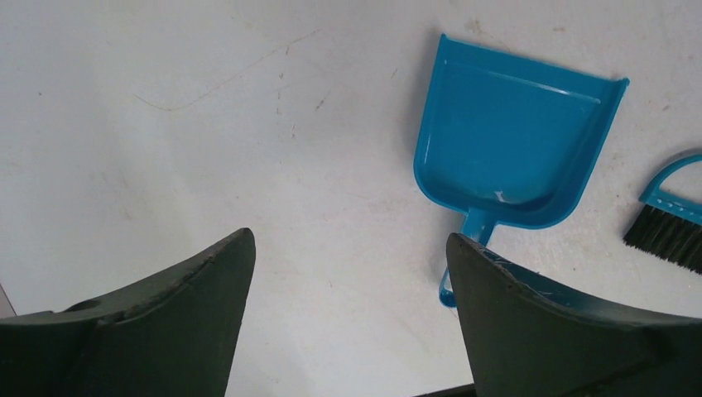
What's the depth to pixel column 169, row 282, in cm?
About 9.1 centimeters
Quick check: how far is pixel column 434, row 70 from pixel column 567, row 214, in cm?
About 13.5 centimeters
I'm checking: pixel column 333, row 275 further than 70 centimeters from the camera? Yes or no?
No
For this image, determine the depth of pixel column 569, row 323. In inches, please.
About 2.6 inches
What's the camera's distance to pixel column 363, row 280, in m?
About 0.296 meters
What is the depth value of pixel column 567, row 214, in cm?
About 24.1 centimeters
